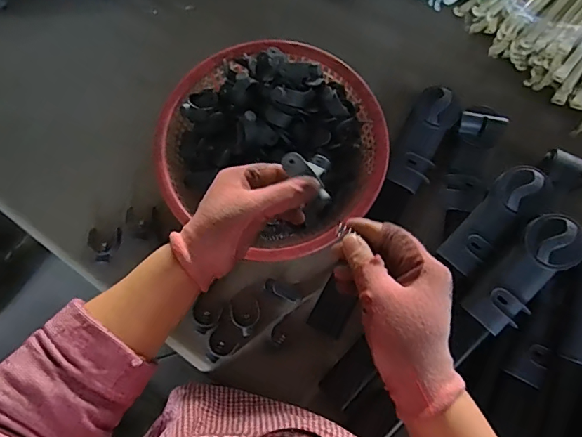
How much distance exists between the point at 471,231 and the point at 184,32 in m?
0.571

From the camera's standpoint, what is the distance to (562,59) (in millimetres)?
642

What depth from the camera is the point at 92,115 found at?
0.739 m

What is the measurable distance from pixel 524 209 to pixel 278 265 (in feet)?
1.081

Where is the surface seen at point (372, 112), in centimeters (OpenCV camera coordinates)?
(11.2, -14.6, 58.8)

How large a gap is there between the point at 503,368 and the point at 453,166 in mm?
282

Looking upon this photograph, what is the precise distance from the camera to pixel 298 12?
725 millimetres

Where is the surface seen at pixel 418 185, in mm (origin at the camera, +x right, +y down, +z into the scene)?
(181, -48, 612)

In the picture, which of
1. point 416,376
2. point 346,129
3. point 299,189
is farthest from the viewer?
point 346,129

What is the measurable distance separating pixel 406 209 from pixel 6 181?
0.637 meters

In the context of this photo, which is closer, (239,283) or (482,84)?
(239,283)

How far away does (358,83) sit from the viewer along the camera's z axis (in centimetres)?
59.8

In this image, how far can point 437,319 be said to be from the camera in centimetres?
30.3

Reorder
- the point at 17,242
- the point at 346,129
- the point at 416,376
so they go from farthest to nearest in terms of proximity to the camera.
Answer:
the point at 17,242, the point at 346,129, the point at 416,376

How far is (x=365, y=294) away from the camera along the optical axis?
0.318 metres

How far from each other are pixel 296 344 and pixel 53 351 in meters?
0.333

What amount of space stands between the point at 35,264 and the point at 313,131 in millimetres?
1161

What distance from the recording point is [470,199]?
60.7cm

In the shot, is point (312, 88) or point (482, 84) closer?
point (312, 88)

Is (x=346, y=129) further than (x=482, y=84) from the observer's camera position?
No

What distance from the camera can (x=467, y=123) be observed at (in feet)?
2.013

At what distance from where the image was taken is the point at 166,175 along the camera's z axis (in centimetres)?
55.6

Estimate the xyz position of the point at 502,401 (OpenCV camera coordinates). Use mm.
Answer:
(261, 226, 531)
